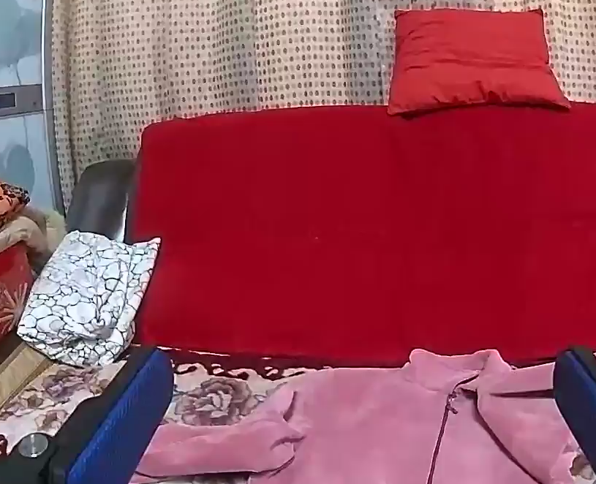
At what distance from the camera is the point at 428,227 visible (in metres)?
0.848

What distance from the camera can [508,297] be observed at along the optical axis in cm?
75.9

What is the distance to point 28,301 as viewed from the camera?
0.815m

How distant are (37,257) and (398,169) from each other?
2.794 ft

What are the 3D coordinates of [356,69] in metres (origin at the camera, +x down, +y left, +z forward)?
(-0.452, -0.146, 1.108)

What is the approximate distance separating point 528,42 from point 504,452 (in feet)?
3.087

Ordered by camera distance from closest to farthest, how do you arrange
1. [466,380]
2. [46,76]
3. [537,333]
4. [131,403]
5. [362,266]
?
[131,403] < [466,380] < [537,333] < [362,266] < [46,76]

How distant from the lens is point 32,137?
3.958 feet

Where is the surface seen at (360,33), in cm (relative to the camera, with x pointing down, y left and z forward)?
(-54.6, -15.2, 107.5)

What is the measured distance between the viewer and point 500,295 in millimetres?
766

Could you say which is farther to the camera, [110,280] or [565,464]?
[110,280]

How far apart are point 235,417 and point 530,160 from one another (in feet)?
2.379

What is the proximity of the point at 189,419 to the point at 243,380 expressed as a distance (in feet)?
0.428

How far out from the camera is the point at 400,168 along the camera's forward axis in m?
0.890

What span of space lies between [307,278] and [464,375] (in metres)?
0.365

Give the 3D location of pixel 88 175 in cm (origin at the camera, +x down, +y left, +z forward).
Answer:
(-19.4, 64.8, 126.2)

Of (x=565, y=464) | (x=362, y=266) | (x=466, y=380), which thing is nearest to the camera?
(x=565, y=464)

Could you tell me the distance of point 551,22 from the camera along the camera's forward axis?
94.1 cm

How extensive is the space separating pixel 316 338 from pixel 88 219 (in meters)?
0.783

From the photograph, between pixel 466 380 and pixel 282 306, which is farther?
pixel 282 306

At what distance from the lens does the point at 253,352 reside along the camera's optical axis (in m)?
0.848

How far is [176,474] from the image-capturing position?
1.620 feet

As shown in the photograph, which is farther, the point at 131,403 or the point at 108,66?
the point at 108,66
